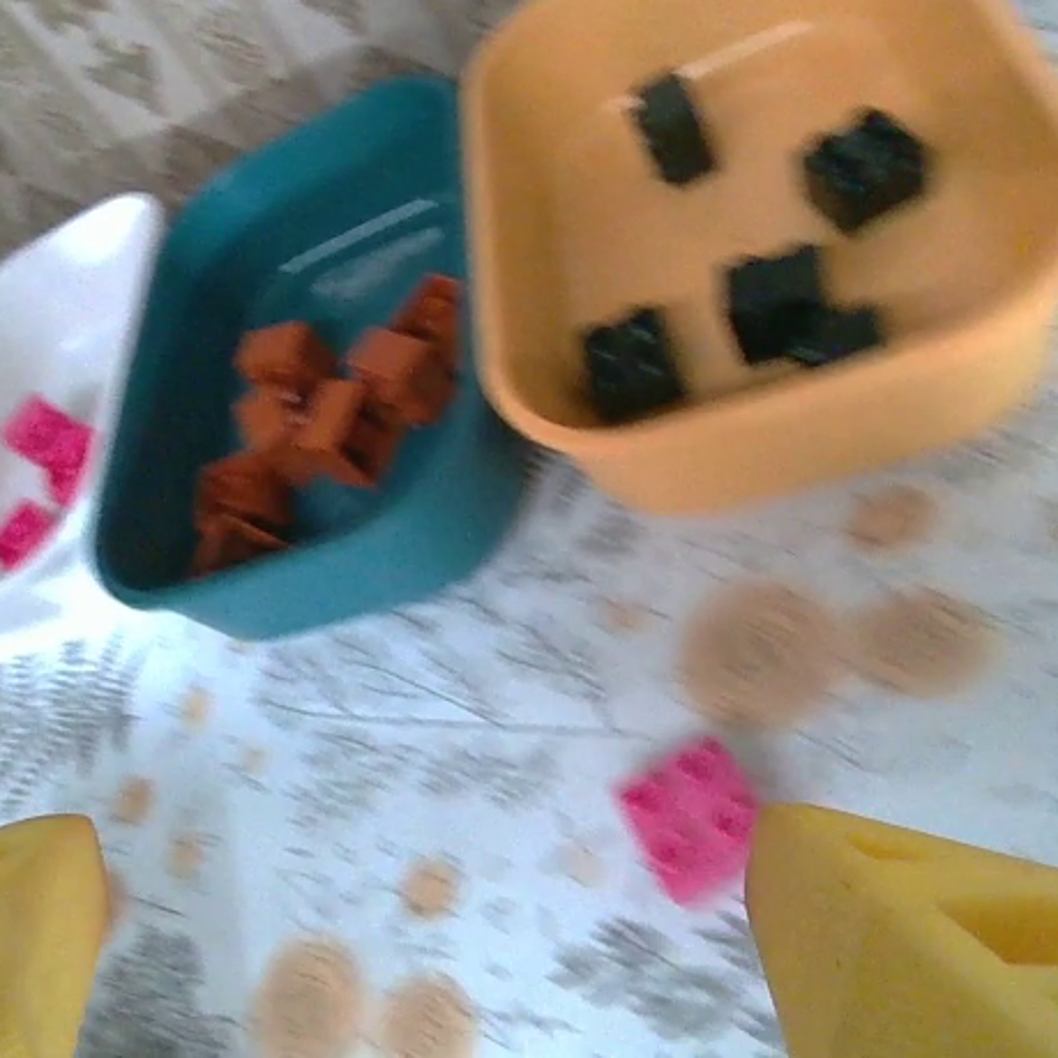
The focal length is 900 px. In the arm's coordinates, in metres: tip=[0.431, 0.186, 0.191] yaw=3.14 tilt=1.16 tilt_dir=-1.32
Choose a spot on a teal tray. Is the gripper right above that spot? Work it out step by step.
Teal tray: at (342, 570)
Spot straight below the gripper: (781, 1041)
Gap right in the picture: about -0.091 m
Gap up in the picture: about 0.133 m
Picture right, in the arm's axes = (cos(yaw), sin(yaw)) = (cos(3.14), sin(3.14)) = (-1.000, 0.002)
Picture up, in the arm's axes = (-sin(yaw), cos(yaw)) = (-0.002, -1.000)
Move = gap right * picture right + gap up * picture up = -0.091 * (-1.000, 0.002) + 0.133 * (-0.002, -1.000) = (0.091, -0.133) m
New position = tip + move = (0.431, 0.186) + (0.091, -0.133) = (0.522, 0.053) m
Length of the move = sqrt(0.091^2 + (-0.133)^2) = 0.161 m
Lined up (within 0.02 m)? 0.161 >= 0.02, so no
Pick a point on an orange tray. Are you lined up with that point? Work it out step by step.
Orange tray: at (754, 455)
Spot straight below the gripper: (781, 1041)
Gap right in the picture: about 0.037 m (measured in the arm's xy plane; from this camera angle, the point appears left of the landing spot)
Gap up in the picture: about 0.135 m
Picture right, in the arm's axes = (cos(yaw), sin(yaw)) = (cos(3.14), sin(3.14)) = (-1.000, 0.002)
Picture up, in the arm's axes = (-sin(yaw), cos(yaw)) = (-0.002, -1.000)
Move = gap right * picture right + gap up * picture up = 0.037 * (-1.000, 0.002) + 0.135 * (-0.002, -1.000) = (-0.037, -0.135) m
New position = tip + move = (0.431, 0.186) + (-0.037, -0.135) = (0.394, 0.051) m
Length of the move = sqrt((-0.037)^2 + (-0.135)^2) = 0.140 m
Lined up (within 0.02 m)? 0.140 >= 0.02, so no
